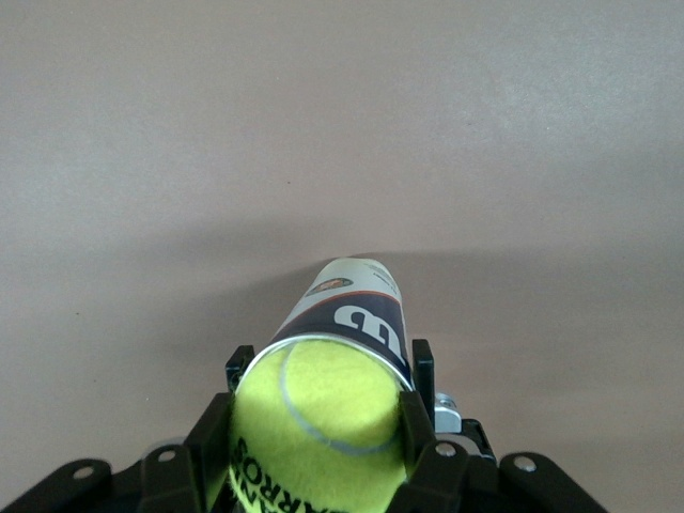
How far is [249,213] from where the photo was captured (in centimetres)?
35.5

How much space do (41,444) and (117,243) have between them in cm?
24.1

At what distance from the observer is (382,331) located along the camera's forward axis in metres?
0.164

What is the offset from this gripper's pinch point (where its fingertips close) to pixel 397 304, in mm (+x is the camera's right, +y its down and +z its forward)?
(41, -33, 74)

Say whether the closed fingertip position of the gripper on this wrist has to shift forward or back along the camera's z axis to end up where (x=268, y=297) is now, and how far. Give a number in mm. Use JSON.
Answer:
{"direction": "forward", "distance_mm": 206}

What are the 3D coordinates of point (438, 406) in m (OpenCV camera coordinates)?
(0.041, 0.065, 0.181)

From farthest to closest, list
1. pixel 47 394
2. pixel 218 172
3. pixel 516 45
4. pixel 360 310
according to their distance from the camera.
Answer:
pixel 47 394 → pixel 218 172 → pixel 516 45 → pixel 360 310

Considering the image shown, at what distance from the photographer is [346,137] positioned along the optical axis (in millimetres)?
335

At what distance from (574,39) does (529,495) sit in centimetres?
33.0

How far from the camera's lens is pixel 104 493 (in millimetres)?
102

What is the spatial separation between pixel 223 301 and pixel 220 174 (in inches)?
4.45

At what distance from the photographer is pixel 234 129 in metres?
0.342

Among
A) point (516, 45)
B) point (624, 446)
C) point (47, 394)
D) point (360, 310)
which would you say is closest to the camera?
point (360, 310)

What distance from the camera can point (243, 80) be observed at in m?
0.333

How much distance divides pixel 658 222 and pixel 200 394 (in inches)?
16.84

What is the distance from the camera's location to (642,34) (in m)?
0.301

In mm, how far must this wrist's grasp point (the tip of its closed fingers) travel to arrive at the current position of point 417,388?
40

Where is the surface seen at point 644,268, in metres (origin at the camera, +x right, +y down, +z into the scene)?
(0.247, 0.009, 0.337)

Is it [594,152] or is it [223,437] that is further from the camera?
[594,152]

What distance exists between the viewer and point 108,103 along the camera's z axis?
344 mm

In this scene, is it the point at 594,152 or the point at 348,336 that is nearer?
the point at 348,336

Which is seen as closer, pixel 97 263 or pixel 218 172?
pixel 218 172

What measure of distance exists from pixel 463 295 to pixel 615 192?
144mm

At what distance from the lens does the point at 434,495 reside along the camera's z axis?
88 mm

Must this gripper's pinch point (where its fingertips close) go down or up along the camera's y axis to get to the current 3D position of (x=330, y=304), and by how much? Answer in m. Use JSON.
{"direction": "up", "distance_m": 0.040}

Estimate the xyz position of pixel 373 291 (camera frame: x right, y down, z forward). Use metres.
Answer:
(0.015, 0.017, 0.219)
